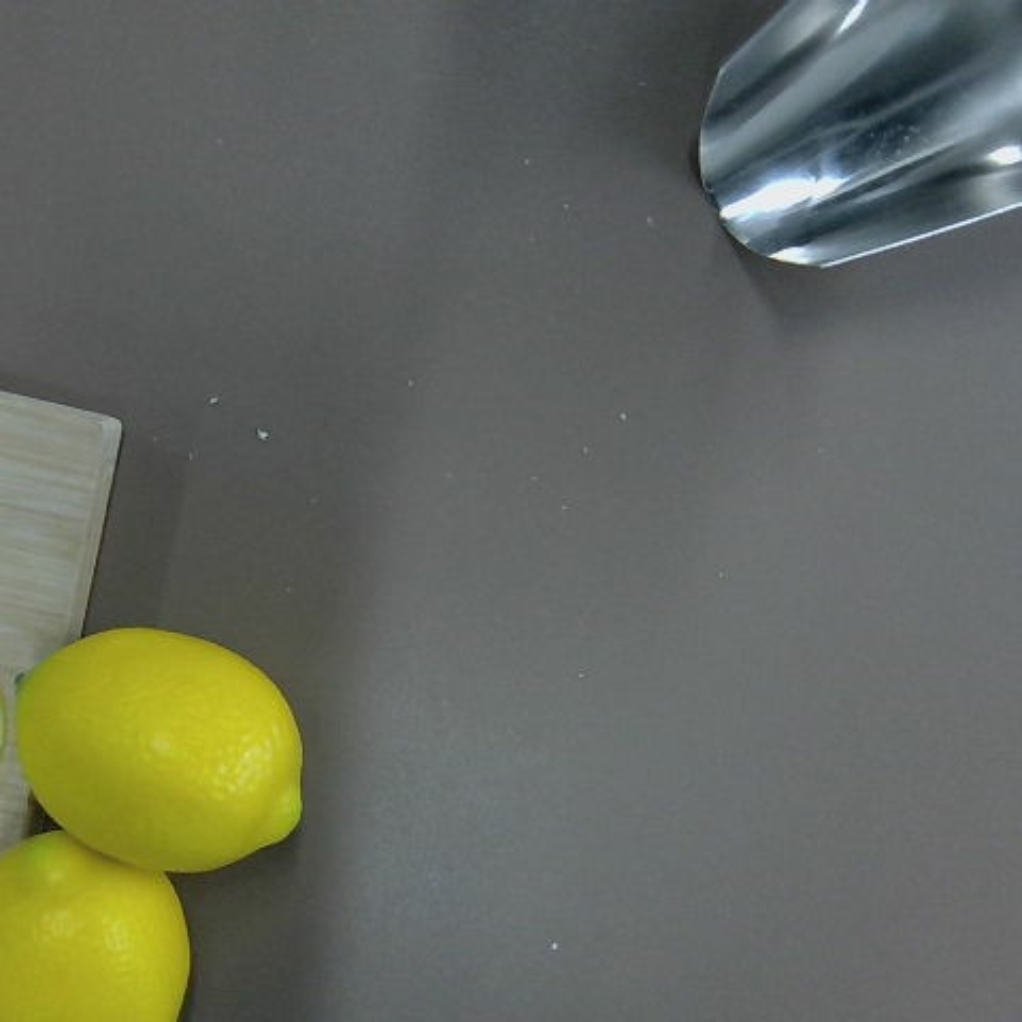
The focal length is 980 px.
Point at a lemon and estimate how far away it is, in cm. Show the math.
Position in the image: (156, 746)
Edges: (18, 751), (303, 751)
Size in the image = 303 − 18 = 285 px
Real size ≈ 8.1 cm
Depth = focal length × real size ÷ size in the image = 980 × 8.1 ÷ 285 = 27.9 cm
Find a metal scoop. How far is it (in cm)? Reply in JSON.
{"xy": [891, 107], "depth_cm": 29.2}
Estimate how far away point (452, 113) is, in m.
0.318
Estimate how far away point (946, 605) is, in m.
0.327
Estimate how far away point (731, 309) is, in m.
0.321
